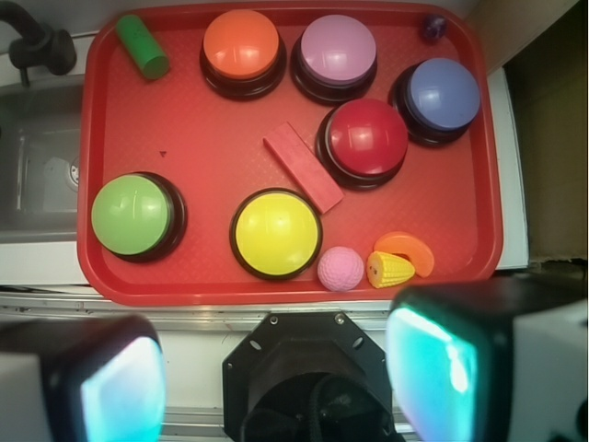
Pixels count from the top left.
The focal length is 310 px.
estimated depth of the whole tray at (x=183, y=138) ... 29.6 centimetres.
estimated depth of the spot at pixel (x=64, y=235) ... 29.6 centimetres.
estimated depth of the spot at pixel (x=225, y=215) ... 29.0 centimetres.
